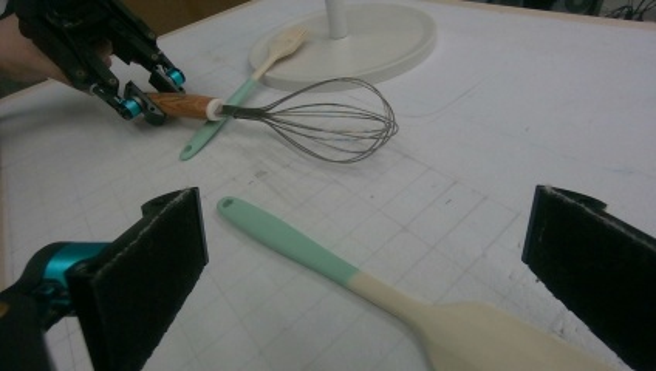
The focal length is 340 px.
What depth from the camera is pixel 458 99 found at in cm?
26.5

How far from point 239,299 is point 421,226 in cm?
10.3

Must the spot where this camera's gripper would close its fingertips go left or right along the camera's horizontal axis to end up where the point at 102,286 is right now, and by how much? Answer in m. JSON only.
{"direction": "left", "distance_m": 0.045}

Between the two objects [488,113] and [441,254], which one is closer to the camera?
[441,254]

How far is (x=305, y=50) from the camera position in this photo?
0.36 metres

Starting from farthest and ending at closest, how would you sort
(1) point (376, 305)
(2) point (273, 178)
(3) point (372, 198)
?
(2) point (273, 178), (3) point (372, 198), (1) point (376, 305)

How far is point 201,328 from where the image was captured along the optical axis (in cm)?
16.2

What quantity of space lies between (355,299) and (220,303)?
6.8 cm

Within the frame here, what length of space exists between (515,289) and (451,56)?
0.799 feet

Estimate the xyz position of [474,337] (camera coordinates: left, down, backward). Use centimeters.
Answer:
(-6.0, 6.3, -13.9)

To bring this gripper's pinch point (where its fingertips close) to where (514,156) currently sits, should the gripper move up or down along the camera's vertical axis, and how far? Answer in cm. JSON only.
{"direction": "up", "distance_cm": 2.4}

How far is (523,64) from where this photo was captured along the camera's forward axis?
28.9 cm

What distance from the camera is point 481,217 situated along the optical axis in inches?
7.14

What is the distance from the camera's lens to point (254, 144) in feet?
0.88

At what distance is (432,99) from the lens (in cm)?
27.2

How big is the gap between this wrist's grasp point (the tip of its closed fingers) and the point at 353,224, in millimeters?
82

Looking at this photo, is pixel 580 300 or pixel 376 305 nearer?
pixel 580 300

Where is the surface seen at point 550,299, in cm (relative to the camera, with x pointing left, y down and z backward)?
(-9.6, 5.0, -14.4)

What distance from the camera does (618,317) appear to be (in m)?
0.07

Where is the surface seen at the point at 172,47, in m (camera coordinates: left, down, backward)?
(0.227, -0.201, -0.486)

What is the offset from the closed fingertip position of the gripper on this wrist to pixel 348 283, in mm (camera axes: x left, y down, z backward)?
(-1, 41, -50)

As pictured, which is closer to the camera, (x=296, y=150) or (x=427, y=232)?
(x=427, y=232)

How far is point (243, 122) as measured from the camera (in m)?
0.29

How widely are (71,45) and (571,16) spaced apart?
469mm

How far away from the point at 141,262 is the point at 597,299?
0.09m

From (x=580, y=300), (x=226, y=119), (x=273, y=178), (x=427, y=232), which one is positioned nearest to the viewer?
(x=580, y=300)

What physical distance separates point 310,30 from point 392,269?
1.104ft
